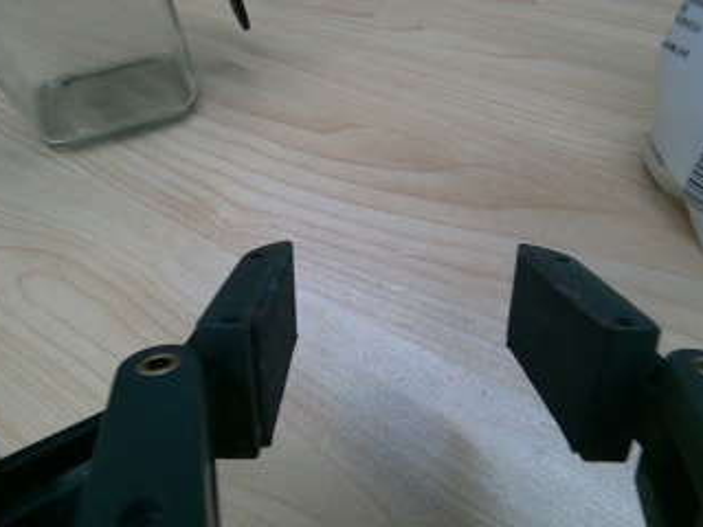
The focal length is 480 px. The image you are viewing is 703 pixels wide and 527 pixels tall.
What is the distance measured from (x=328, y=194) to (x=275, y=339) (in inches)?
4.21

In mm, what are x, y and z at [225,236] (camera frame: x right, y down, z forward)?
(-45, -10, 172)

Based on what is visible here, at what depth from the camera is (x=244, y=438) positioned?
0.247 feet

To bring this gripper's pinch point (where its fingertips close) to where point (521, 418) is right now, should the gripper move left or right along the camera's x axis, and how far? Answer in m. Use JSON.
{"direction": "right", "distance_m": 0.034}

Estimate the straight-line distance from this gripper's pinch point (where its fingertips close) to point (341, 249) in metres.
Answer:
0.057

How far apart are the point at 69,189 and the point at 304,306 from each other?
112 millimetres

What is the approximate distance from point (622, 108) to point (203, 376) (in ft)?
0.729

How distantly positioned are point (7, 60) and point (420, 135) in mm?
157

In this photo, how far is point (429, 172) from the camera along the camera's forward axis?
0.189 meters

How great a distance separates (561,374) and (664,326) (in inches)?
3.37

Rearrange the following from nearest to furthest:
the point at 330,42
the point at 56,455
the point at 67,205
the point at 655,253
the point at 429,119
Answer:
the point at 56,455, the point at 655,253, the point at 67,205, the point at 429,119, the point at 330,42

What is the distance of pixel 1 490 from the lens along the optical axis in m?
0.058

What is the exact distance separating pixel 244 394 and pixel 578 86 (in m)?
0.222

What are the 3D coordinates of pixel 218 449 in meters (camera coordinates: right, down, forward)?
(-0.021, 0.029, 0.076)

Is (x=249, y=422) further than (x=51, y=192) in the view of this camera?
No

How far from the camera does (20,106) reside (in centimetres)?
18.6

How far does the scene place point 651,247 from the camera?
16.2cm

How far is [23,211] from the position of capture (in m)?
0.183

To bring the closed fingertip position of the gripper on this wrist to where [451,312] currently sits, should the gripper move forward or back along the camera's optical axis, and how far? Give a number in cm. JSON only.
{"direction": "forward", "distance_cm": 3.6}

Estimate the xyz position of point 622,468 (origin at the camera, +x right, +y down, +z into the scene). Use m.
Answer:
(0.068, 0.052, 0.117)

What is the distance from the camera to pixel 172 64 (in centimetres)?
20.0

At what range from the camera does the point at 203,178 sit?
0.191 meters

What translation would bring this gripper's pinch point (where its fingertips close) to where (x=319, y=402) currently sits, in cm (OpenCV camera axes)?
(-2.0, 3.2, 1.9)

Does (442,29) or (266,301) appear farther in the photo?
(442,29)

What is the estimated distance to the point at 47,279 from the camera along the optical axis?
0.162 metres

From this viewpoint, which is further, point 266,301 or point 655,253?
point 655,253

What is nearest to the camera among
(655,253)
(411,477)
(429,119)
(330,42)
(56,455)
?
(56,455)
